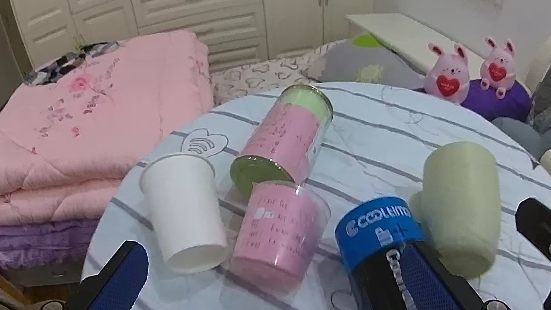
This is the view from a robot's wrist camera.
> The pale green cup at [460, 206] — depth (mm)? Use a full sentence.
The pale green cup at [460, 206] has a depth from the camera of 200 millimeters.
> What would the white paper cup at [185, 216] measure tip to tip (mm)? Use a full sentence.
The span of the white paper cup at [185, 216] along its longest direction is 101 millimeters.
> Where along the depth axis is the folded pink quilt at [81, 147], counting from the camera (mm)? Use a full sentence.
The camera is separated from the folded pink quilt by 661 millimeters.
